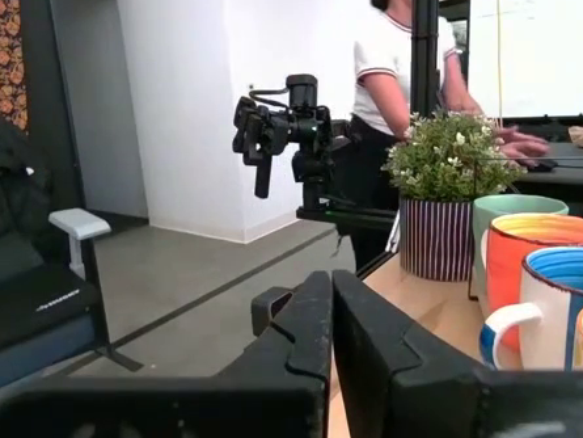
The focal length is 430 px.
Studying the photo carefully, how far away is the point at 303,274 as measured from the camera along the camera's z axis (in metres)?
2.73

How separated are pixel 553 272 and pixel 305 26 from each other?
324.2 cm

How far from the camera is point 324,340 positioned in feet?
0.23

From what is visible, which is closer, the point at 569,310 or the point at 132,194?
the point at 569,310

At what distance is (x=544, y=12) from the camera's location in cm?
282.3

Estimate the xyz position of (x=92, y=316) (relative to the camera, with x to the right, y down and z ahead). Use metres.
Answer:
(-0.599, 0.293, 1.278)

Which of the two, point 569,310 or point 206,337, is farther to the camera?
point 206,337

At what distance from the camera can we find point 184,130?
10.618 ft

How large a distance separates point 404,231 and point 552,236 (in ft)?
1.01

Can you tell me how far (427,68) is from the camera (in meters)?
0.74

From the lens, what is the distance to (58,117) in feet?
4.94

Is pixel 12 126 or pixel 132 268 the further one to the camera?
pixel 132 268

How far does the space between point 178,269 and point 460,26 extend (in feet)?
8.92

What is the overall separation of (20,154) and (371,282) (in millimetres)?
1224

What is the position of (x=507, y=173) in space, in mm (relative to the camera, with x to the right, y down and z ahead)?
(288, -60, 567)

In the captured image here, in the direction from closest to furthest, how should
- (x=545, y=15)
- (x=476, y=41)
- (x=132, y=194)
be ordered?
(x=545, y=15) → (x=476, y=41) → (x=132, y=194)

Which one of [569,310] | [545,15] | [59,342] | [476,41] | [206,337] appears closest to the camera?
[569,310]

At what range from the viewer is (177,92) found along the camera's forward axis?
3.16 metres

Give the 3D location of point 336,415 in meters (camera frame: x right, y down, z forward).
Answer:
(0.038, 0.166, 0.363)

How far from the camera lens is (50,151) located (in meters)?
1.50

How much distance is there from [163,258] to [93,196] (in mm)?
1225

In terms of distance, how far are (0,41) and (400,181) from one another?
1.46 metres

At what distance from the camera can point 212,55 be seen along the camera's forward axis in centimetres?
288.8
